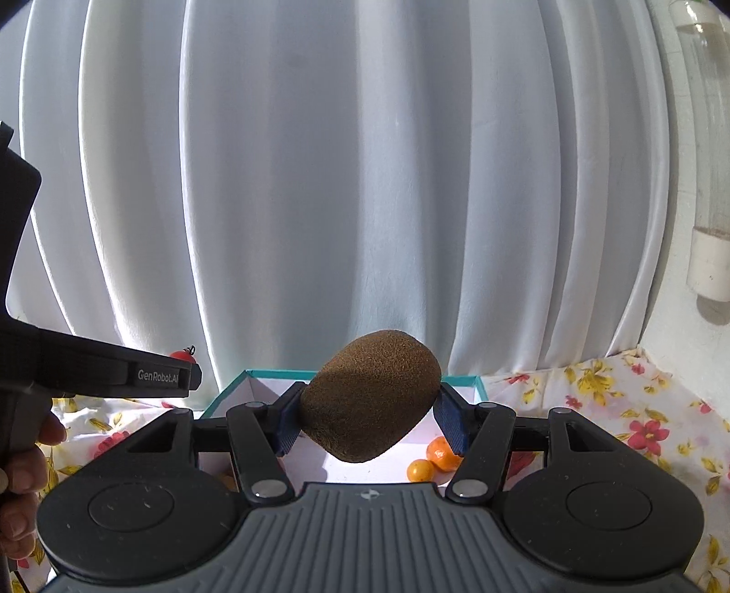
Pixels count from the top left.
How far away from the viewer does the point at x=516, y=433 sit?
=> 0.084m
What distance separates the oranges at x=434, y=461 from the camera?
=> 0.354m
Can you estimate how far the kiwi at x=371, y=395 is from the oranges at x=434, y=461?
=> 0.289m
What's the distance to the kiwi at x=371, y=395 from the camera position?
=> 0.115m
So how far away from us is the point at x=131, y=174 in this picture?
=> 0.334m
What is the Euclidean distance between the point at x=583, y=56 and the point at x=336, y=475?
=> 0.621m
Guess how far the point at x=555, y=83 is from the lens.
=> 0.312m
